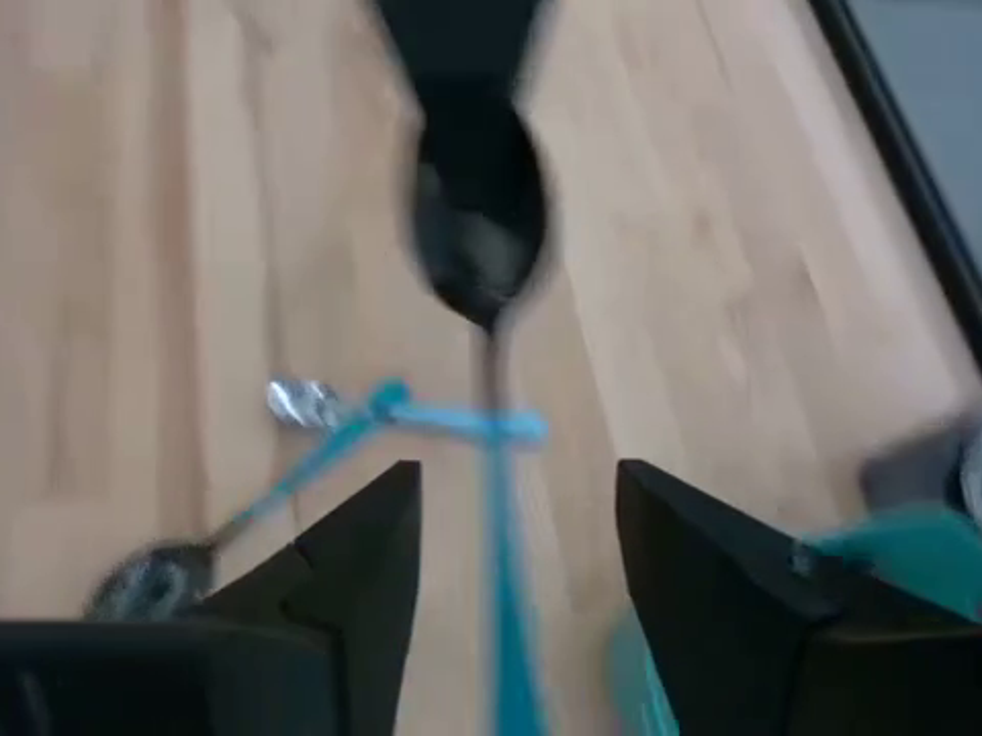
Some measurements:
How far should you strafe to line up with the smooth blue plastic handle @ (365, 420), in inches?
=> 2.4 inches left
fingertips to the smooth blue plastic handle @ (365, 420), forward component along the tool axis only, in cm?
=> roughly 25.0 centimetres
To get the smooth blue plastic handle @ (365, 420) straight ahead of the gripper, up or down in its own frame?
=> down
